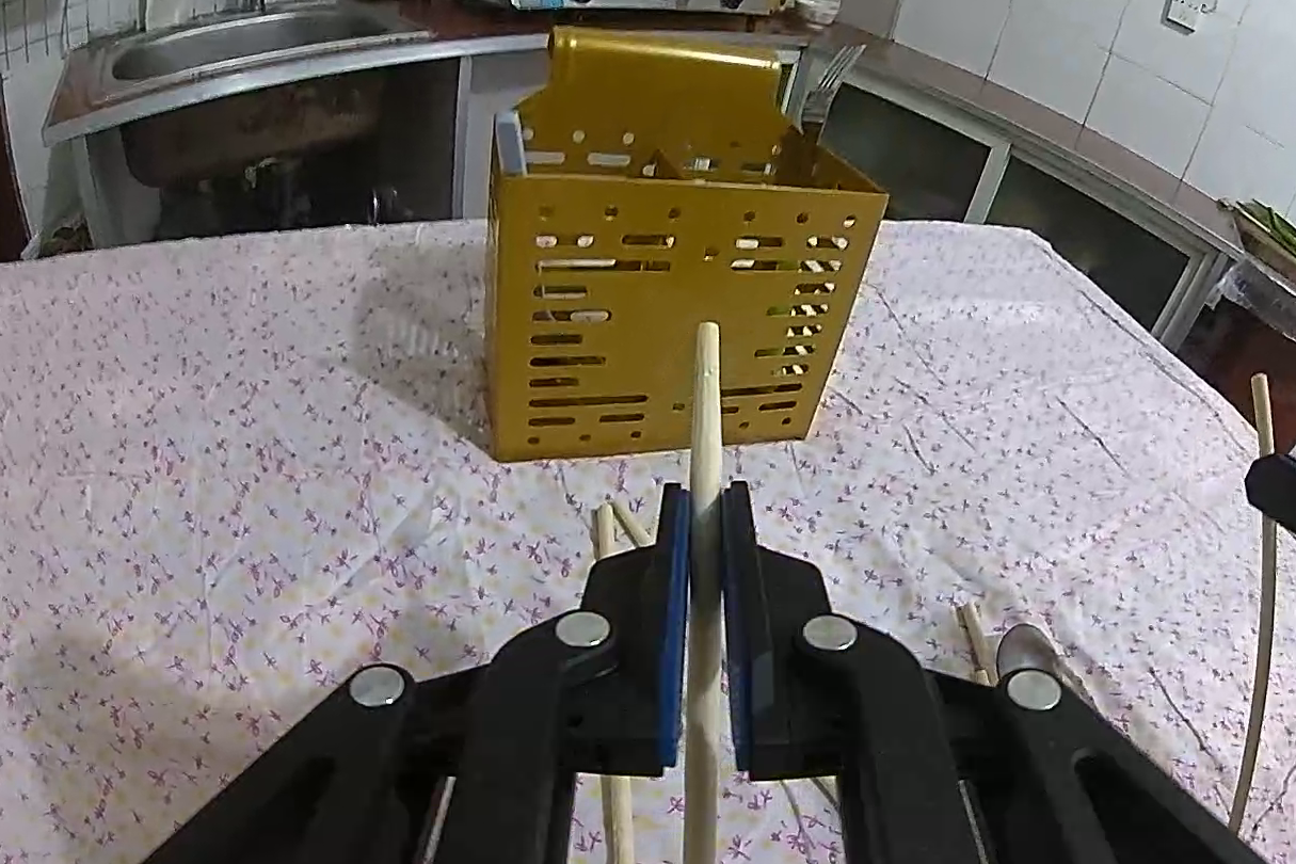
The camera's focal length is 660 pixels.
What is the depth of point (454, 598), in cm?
21.1
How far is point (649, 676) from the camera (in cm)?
6.9
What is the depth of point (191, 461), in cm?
21.7
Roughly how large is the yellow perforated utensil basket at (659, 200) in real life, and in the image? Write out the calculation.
Actual size: about 17.9 cm
Opposite edges: (678, 448), (695, 45)
Size in the image = sqrt((695 - 678)^2 + (448 - 45)^2) = 403 px
